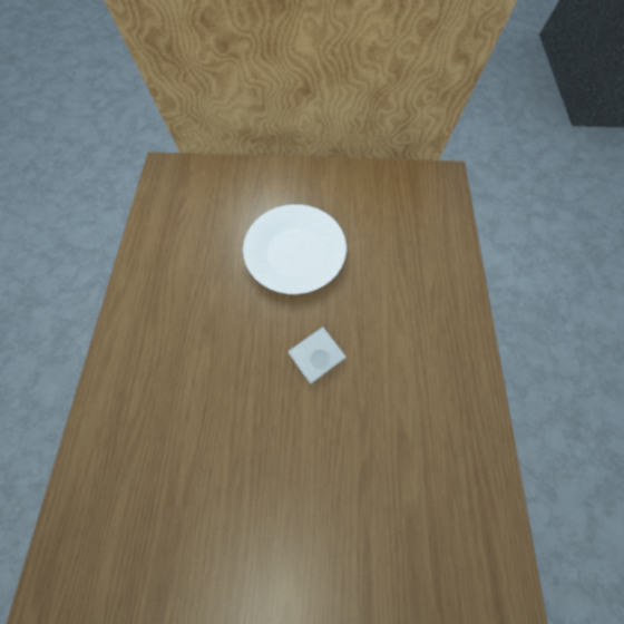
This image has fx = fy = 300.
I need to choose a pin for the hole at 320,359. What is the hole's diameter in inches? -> ~1.1 inches
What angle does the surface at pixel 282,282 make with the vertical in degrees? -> ~63°
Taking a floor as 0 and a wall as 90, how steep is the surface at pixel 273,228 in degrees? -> ~26°
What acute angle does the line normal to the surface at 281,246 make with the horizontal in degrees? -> ~90°
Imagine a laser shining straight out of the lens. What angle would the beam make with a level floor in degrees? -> ~70°
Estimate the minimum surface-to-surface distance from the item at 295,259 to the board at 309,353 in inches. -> ~2.3 inches
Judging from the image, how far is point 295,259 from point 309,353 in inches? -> ~6.3 inches
